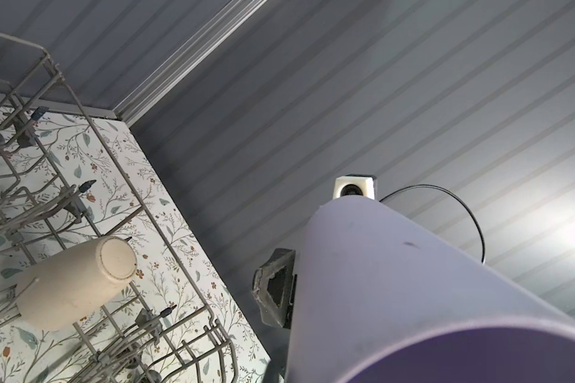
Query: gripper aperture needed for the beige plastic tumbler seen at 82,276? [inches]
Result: 2.7 in
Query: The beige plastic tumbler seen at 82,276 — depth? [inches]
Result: 12.6 in
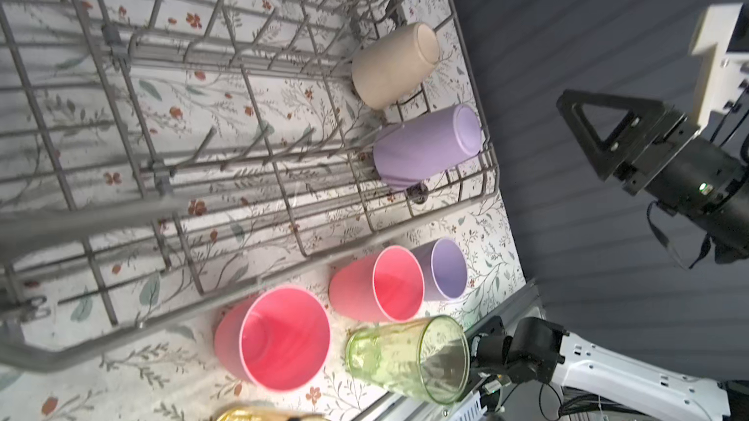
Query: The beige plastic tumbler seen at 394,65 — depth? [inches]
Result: 16.4 in
